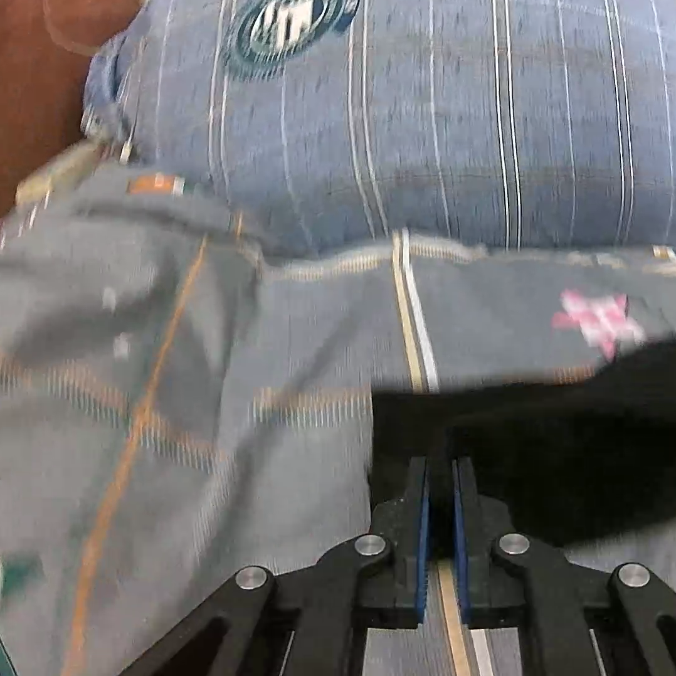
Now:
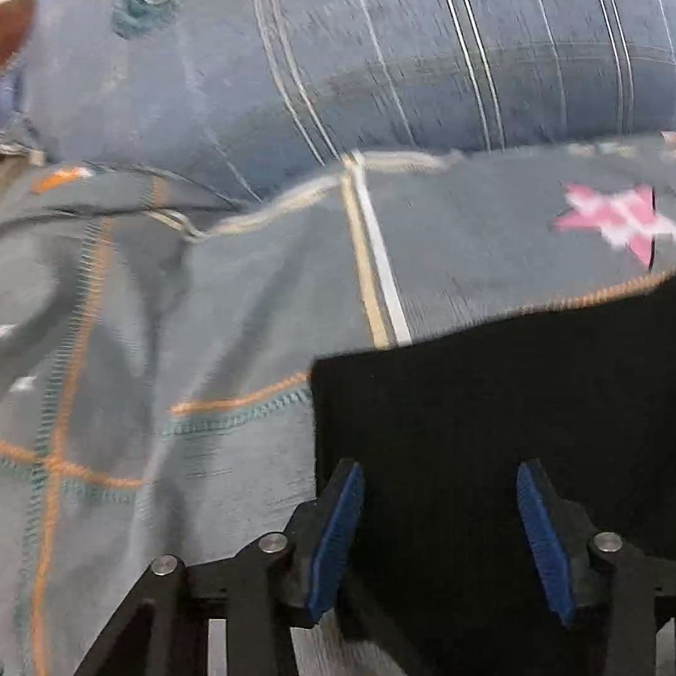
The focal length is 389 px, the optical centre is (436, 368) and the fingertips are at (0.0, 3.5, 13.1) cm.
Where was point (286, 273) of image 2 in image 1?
[345, 322]
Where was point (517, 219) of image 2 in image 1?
[522, 311]
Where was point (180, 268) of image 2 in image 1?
[253, 296]
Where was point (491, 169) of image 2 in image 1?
[506, 267]
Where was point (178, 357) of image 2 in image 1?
[246, 366]
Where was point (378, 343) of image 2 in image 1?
[415, 388]
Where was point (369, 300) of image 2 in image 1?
[411, 356]
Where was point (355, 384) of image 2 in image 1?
[406, 415]
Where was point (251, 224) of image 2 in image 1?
[315, 276]
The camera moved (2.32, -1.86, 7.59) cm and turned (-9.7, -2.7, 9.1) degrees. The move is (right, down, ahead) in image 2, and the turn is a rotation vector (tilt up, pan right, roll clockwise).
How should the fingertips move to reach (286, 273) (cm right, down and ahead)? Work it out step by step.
Match in image 1: (345, 322)
Lens distortion: too large to triangulate
Depth ≈ 21.4 cm
Right of the camera ≈ -8.9 cm
Down from the camera ≈ -5.7 cm
Offset = (right, down, depth) − fingertips = (-8.9, -5.7, 21.4) − (0.0, 3.5, 13.1) = (-8.9, -9.2, 8.3) cm
Would the fingertips close on that exact spot? no
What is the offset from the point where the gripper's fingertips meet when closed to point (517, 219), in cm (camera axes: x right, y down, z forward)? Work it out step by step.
Match in image 1: (522, 311)
Lens distortion: too large to triangulate
Depth ≈ 22.6 cm
Right of the camera ≈ 5.0 cm
Down from the camera ≈ -9.3 cm
Offset = (right, down, depth) − fingertips = (5.0, -9.3, 22.6) − (0.0, 3.5, 13.1) = (5.0, -12.8, 9.5) cm
Would the fingertips close on that exact spot? no
